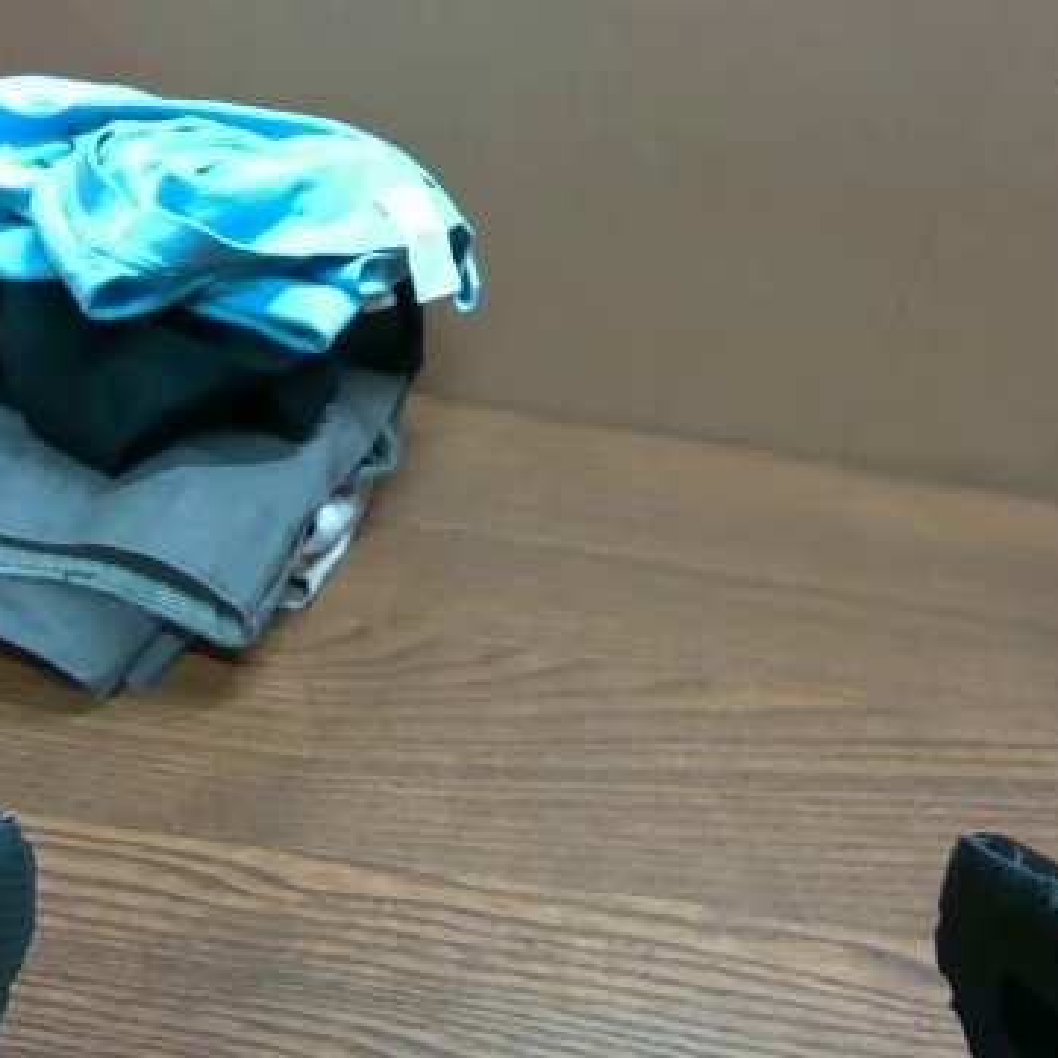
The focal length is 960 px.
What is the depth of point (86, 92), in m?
0.389
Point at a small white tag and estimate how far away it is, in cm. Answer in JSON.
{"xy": [409, 207], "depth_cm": 38.3}
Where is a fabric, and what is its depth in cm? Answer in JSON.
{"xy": [127, 383], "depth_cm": 32.3}
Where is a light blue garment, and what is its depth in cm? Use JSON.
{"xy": [239, 210], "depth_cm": 33.6}
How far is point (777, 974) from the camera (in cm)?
28.8
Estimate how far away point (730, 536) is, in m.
0.523
